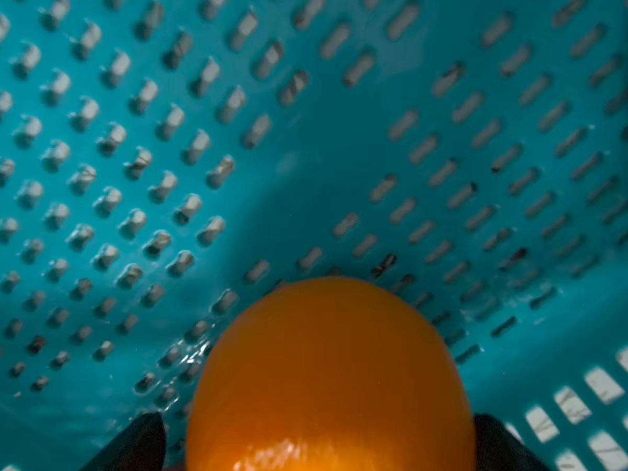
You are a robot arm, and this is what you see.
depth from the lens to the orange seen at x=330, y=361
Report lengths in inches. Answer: 3.0 inches
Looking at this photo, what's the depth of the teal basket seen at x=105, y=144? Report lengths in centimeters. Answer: 9.9 centimeters
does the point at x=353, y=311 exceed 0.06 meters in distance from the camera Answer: Yep
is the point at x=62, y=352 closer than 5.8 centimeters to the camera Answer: Nope
